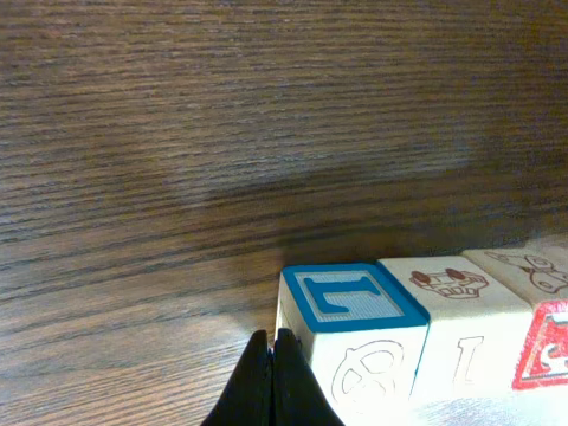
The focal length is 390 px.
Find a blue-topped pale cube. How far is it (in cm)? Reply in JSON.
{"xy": [359, 324], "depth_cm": 8.9}
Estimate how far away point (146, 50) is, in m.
0.080
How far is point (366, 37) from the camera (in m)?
0.096
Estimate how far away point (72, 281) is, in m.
0.091
